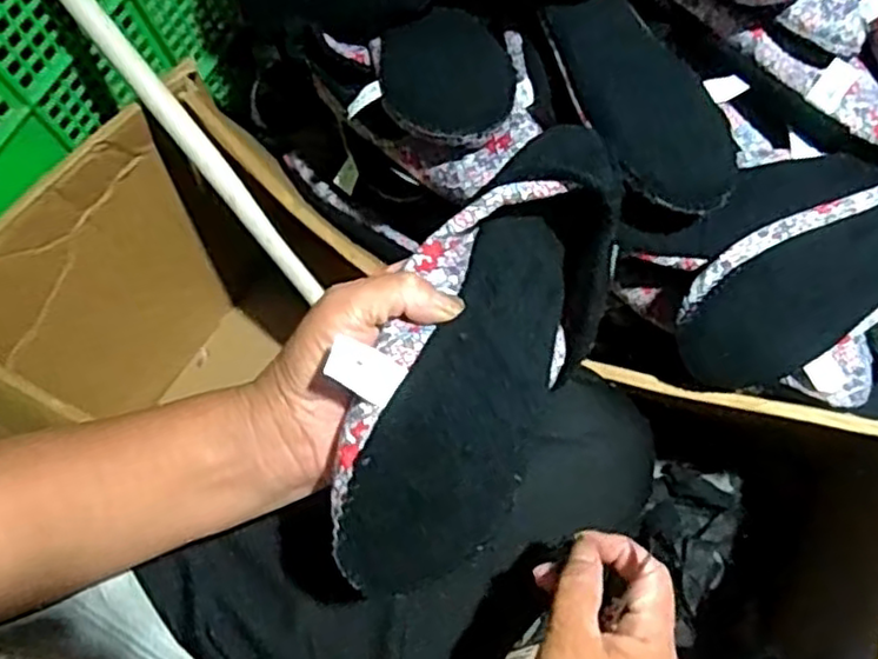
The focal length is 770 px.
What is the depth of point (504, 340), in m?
0.353
